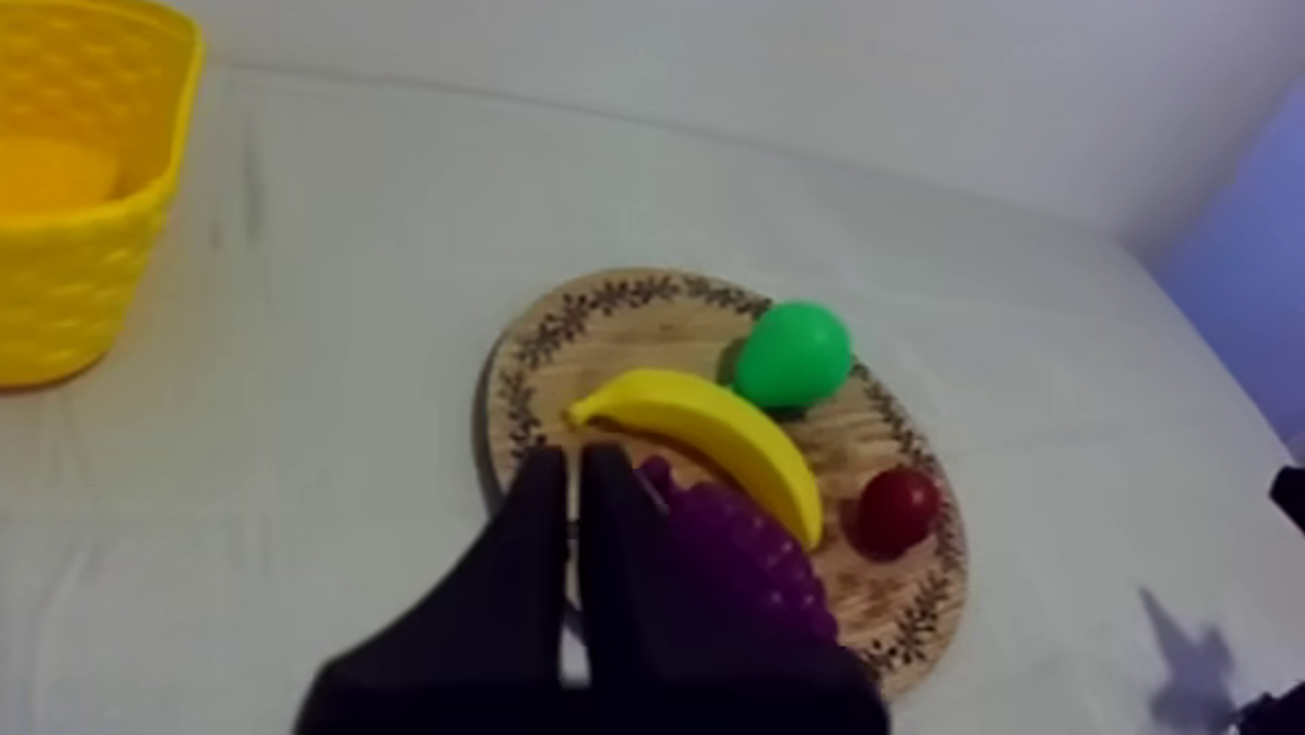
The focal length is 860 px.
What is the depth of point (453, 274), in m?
0.559
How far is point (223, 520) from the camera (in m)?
0.372
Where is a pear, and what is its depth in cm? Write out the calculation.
Pixel: (795, 351)
Opposite edges: (751, 331), (839, 387)
Span in pixels = sqrt((839 - 751)^2 + (387 - 331)^2) = 104 px
Physical span ≈ 6.8 cm
Depth = focal length * physical span / span in pixels = 860 * 6.8 / 104 = 56.2 cm
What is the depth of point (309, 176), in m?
0.586
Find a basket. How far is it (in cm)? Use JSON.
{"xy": [3, 178], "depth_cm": 44.6}
